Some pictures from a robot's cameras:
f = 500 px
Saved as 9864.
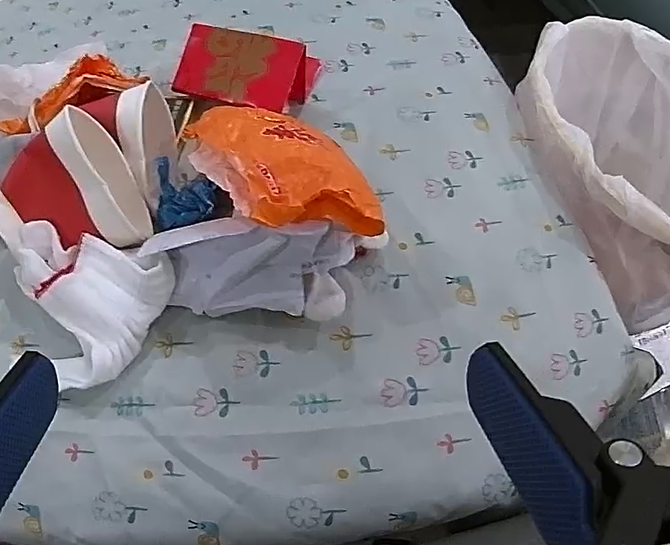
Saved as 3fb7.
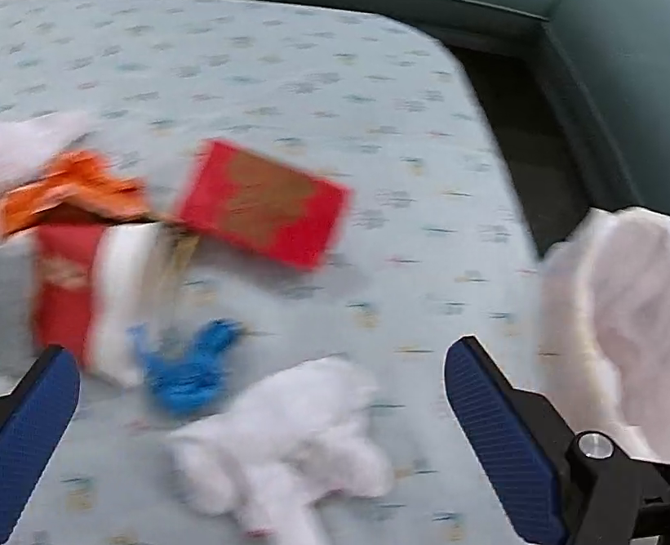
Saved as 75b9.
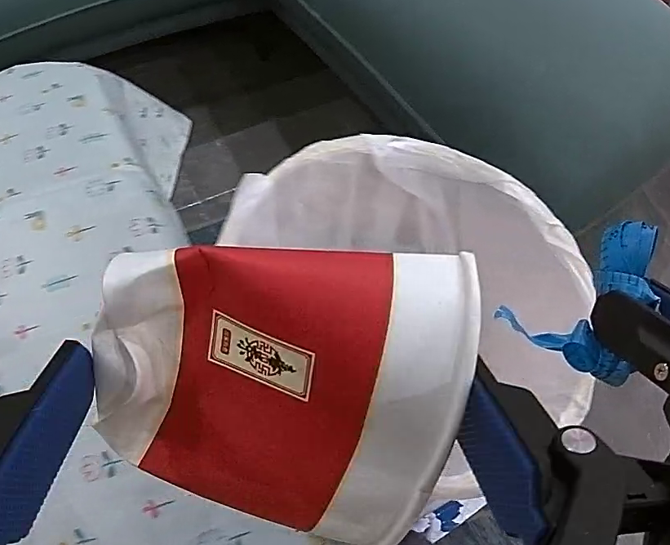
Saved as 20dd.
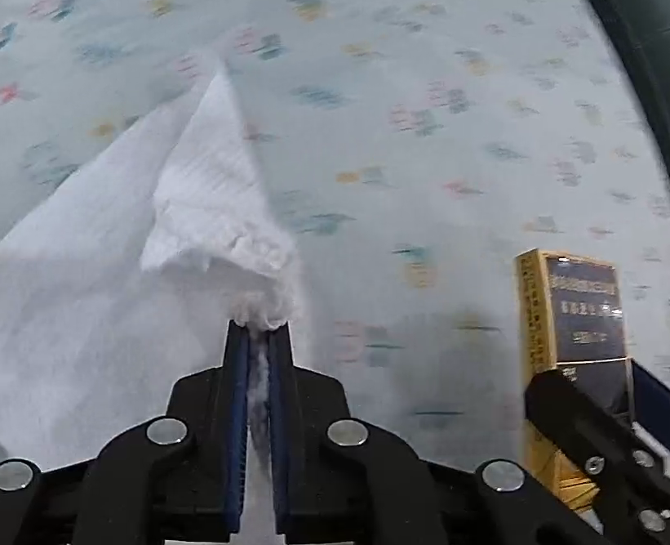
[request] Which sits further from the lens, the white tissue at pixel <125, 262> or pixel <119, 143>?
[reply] pixel <119, 143>
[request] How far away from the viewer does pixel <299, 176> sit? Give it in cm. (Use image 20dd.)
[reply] 19.1
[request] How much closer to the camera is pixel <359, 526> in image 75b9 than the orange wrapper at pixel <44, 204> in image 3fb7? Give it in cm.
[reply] 10.9
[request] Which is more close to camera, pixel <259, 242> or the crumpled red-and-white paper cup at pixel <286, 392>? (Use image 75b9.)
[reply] crumpled red-and-white paper cup at pixel <286, 392>
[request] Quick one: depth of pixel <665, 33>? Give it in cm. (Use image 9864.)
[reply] 55.4
